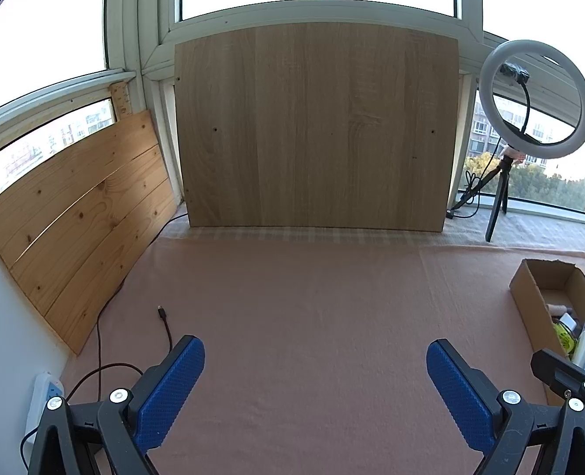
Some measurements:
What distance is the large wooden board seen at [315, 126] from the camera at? About 46.3 cm.
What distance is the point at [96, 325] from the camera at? About 36.0 cm.
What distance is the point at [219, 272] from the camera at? About 45.4 cm.
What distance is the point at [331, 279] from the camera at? About 42.2 cm.
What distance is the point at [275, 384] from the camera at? About 28.3 cm.
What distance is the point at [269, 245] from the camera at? About 50.7 cm.
